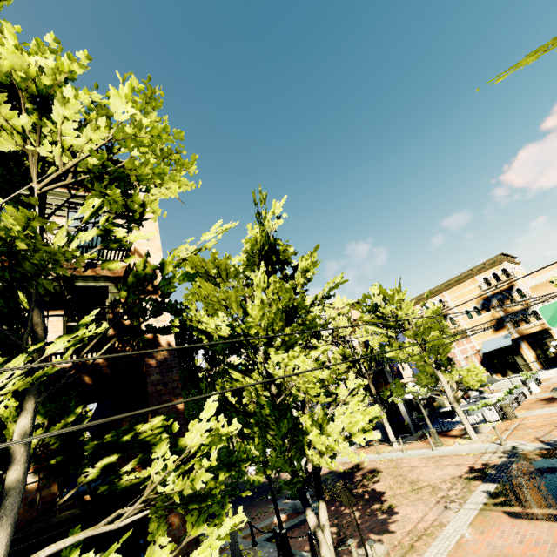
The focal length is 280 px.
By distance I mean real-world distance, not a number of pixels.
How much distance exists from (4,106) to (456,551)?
12.9 m

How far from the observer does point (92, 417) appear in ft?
48.3

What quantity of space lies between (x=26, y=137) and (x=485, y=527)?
534 inches

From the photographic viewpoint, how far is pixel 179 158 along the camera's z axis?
5711 mm

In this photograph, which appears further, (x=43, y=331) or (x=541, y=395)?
(x=541, y=395)

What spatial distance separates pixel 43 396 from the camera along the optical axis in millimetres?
3521

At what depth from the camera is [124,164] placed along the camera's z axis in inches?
135

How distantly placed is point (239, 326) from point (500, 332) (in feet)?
115

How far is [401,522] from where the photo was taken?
9.93 m

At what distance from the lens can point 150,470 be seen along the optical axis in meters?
3.33

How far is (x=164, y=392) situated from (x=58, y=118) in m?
6.61

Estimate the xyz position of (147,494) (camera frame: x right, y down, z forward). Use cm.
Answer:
(-146, 240, 309)

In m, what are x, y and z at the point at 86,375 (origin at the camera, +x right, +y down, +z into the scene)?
(-4.72, 2.39, 6.85)

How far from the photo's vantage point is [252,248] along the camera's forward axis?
30.0ft

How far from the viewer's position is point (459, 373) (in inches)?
595

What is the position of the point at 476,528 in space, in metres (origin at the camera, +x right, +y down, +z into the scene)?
(5.87, 7.41, 8.25)

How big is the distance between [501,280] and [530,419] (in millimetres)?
19863

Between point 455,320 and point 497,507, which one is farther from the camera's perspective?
point 455,320

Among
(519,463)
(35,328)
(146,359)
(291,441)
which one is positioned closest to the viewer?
(35,328)

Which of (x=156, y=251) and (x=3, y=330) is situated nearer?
(x=3, y=330)

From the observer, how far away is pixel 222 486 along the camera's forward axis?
10.9 feet

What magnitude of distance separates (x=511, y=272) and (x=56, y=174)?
38.6 meters

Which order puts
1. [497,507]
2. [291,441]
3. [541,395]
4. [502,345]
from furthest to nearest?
[502,345]
[541,395]
[497,507]
[291,441]
